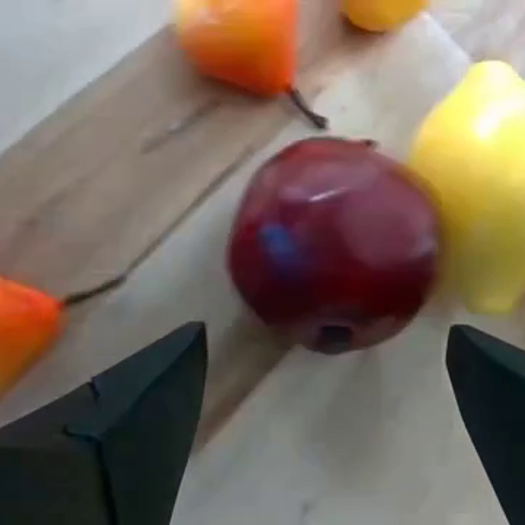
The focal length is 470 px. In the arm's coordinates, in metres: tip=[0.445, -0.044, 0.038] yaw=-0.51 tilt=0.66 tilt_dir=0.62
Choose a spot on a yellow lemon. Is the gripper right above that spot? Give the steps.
Yellow lemon: at (502, 184)
Going straight down, the gripper lands at: (325, 348)
Error right in the image ≈ 0.037 m
Error up in the image ≈ 0.037 m
Image right, in the arm's axes = (cos(yaw), sin(yaw)) = (cos(-0.51), sin(-0.51)) = (0.873, -0.488)
Image up, in the arm's axes = (-sin(yaw), cos(yaw)) = (0.488, 0.873)
Move = error right × image right + error up × image up = 0.037 × (0.873, -0.488) + 0.037 × (0.488, 0.873) = (0.050, 0.014) m
Goal = tip + move = (0.445, -0.044) + (0.050, 0.014) = (0.495, -0.030) m
Distance to move = √(0.050² + 0.014²) = 0.052 m
Lined up (within 0.02 m)? 0.052 ≥ 0.02, so no
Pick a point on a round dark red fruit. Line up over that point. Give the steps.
Round dark red fruit: at (333, 244)
Going straight down, the gripper lands at: (325, 348)
Error right in the image ≈ -0.006 m
Error up in the image ≈ 0.019 m
Image right, in the arm's axes = (cos(yaw), sin(yaw)) = (cos(-0.51), sin(-0.51)) = (0.873, -0.488)
Image up, in the arm's axes = (-sin(yaw), cos(yaw)) = (0.488, 0.873)
Move = error right × image right + error up × image up = -0.006 × (0.873, -0.488) + 0.019 × (0.488, 0.873) = (0.004, 0.020) m
Goal = tip + move = (0.445, -0.044) + (0.004, 0.020) = (0.449, -0.024) m
Distance to move = √(0.004² + 0.020²) = 0.02040 m
Lined up before moving (within 0.02 m)? 0.02040 ≥ 0.02, so no
